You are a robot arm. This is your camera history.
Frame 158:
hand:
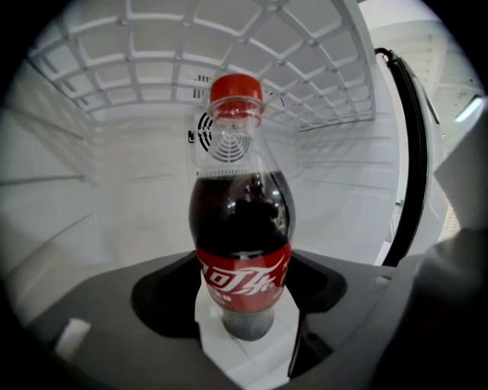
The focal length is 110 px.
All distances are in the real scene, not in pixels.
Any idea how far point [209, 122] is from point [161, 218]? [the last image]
6 inches
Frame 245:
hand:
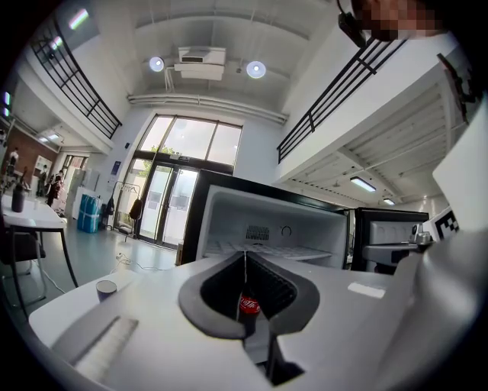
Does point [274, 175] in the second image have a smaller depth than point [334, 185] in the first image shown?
no
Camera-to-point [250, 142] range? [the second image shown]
131 inches
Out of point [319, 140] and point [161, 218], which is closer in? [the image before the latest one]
point [161, 218]
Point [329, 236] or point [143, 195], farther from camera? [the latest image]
point [143, 195]
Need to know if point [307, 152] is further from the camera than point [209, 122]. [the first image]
yes
